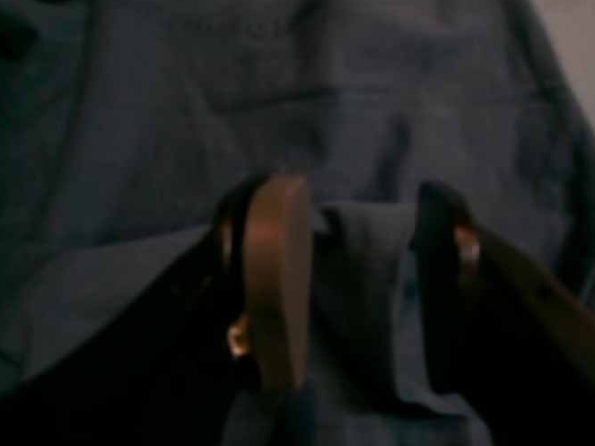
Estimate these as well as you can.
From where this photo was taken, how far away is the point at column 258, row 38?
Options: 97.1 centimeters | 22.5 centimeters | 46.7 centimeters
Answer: 22.5 centimeters
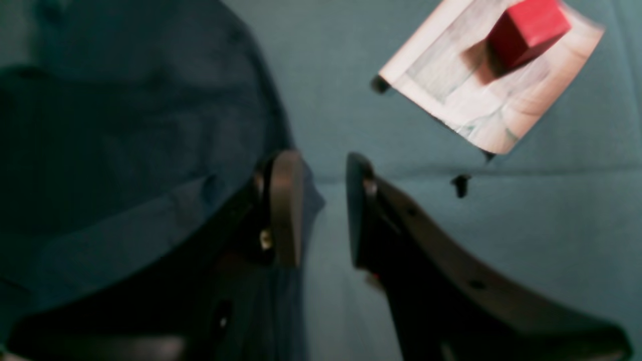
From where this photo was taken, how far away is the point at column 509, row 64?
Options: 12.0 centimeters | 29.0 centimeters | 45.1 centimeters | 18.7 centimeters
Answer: 18.7 centimeters
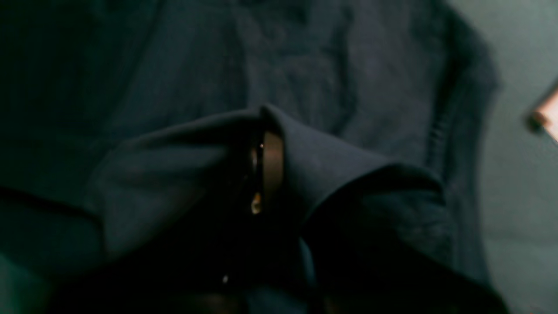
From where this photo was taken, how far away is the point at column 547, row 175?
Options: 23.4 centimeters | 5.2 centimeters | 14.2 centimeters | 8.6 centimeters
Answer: 14.2 centimeters
